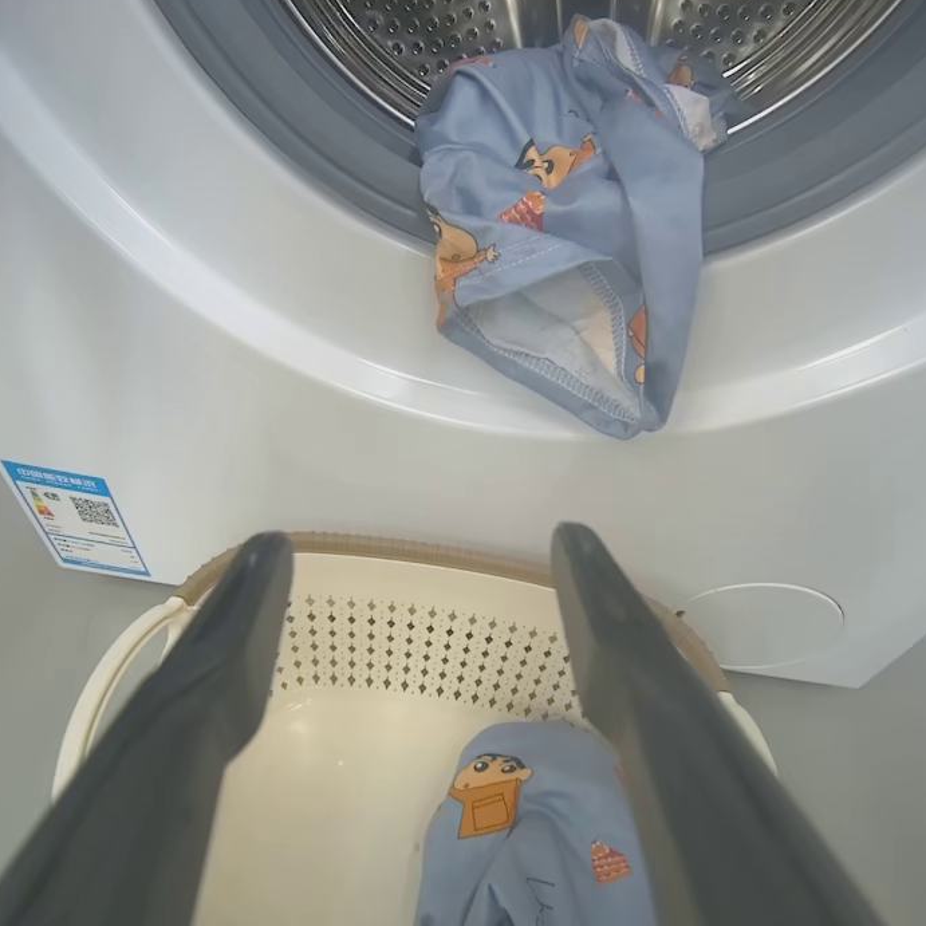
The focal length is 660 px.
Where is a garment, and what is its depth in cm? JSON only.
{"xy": [568, 130], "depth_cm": 27.8}
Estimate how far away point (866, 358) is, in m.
0.284
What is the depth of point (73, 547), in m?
0.470
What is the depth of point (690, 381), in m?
0.314
